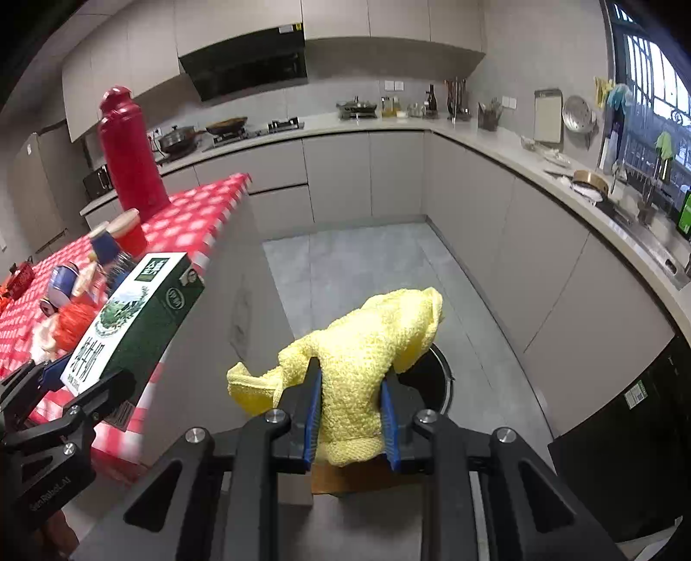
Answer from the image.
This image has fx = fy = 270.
- between pixel 179,149 and pixel 198,269 which is further from camera
- Pixel 179,149 is further away.
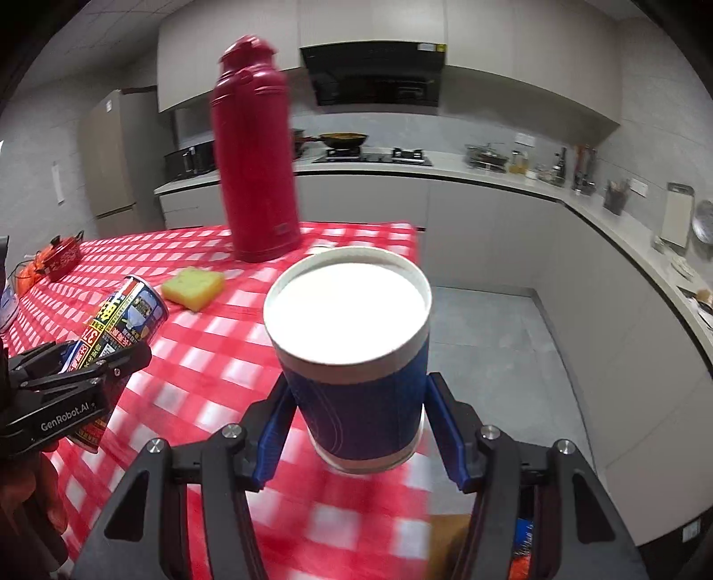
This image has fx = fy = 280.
- between pixel 503,206 and pixel 392,480 which is further from camera
- Pixel 503,206 is further away.
